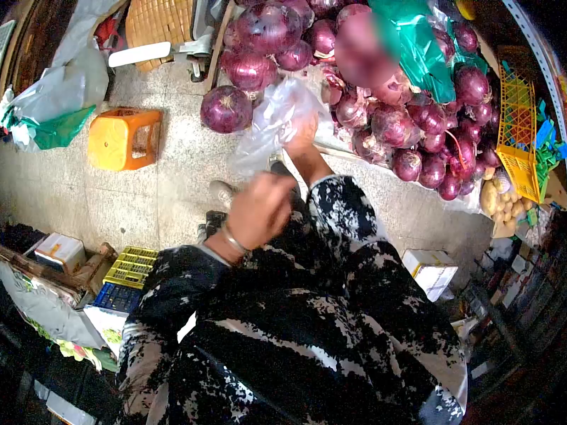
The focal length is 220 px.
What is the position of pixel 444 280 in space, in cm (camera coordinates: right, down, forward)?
(143.6, 57.2, 147.1)

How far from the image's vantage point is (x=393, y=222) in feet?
4.73

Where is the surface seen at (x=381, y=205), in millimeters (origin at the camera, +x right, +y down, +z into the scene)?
(664, -52, 1376)

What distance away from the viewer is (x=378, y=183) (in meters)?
1.29

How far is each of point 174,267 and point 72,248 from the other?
5.686 feet

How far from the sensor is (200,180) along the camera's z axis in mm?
1130

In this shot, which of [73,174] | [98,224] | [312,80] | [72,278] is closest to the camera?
[312,80]

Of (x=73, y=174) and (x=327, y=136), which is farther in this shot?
(x=73, y=174)

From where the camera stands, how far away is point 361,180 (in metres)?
1.27

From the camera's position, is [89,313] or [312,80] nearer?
[312,80]

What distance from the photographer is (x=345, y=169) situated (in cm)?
122.3

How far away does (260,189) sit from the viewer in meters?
0.27

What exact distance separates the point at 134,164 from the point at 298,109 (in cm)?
89.4

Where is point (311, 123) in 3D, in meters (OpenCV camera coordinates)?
(0.055, -0.170, 0.394)

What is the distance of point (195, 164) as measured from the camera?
3.595ft

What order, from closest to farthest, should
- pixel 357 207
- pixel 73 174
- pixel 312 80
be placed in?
pixel 357 207, pixel 312 80, pixel 73 174

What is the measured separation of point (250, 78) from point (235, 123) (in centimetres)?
8.8

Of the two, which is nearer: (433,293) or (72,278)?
(72,278)

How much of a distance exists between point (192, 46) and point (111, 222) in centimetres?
128.8

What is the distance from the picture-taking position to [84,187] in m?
1.01

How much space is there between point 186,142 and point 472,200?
134.8 centimetres

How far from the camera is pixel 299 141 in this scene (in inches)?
14.89

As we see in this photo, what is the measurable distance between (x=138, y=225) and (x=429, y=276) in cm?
218.1
